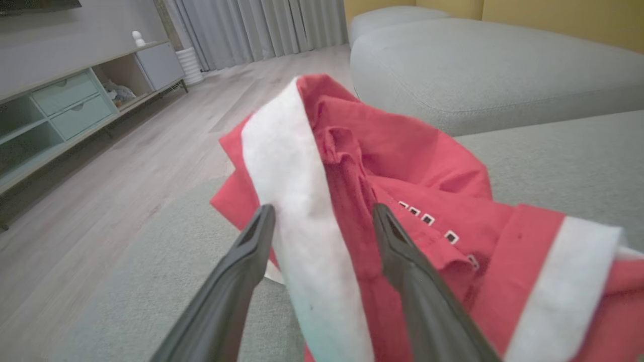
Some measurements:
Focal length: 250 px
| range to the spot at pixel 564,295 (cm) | 7.6 |
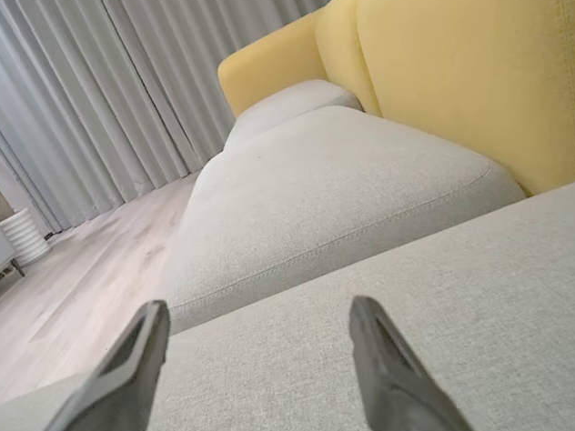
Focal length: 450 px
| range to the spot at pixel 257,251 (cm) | 64.7 |
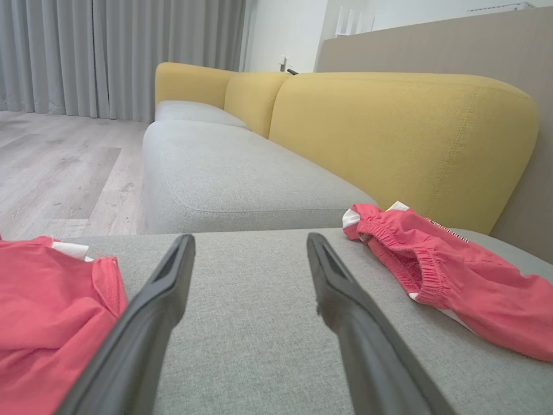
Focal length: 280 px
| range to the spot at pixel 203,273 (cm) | 28.4 |
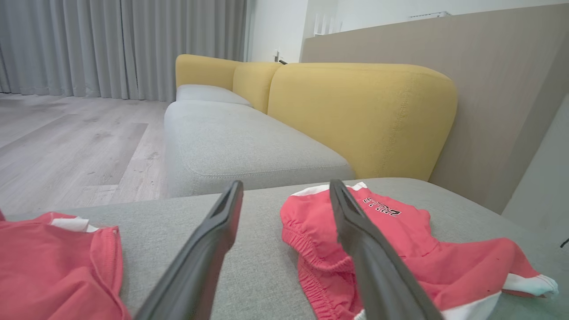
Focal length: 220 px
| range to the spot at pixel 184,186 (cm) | 53.4 |
